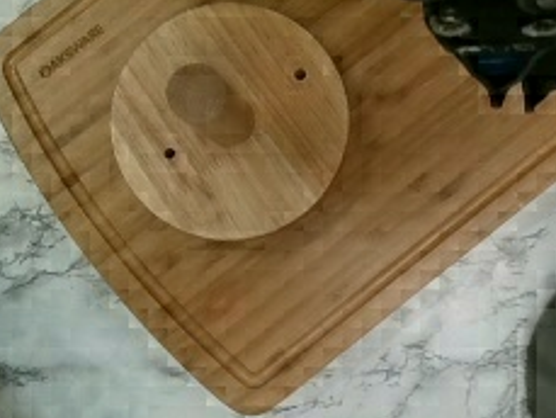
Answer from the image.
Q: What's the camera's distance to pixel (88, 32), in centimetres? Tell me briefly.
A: Judging by eye, pixel (88, 32) is 50.3 cm from the camera.
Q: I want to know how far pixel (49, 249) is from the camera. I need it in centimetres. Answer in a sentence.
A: From the viewpoint of this photo, pixel (49, 249) is 51.4 cm away.
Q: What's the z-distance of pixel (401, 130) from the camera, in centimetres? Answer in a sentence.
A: The distance from the camera to pixel (401, 130) comes out to 46.1 cm.
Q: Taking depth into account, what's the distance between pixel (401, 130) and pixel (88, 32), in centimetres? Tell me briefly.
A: The Euclidean distance from pixel (401, 130) to pixel (88, 32) measures 20.9 cm.
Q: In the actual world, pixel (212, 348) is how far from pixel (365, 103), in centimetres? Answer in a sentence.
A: The segment joining pixel (212, 348) and pixel (365, 103) has a length of 17.9 cm.
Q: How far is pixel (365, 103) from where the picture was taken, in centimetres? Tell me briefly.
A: The distance between the lens and pixel (365, 103) is 46.6 cm.
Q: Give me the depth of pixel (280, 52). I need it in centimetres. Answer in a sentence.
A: The estimated depth of pixel (280, 52) from the camera is 45.4 cm.
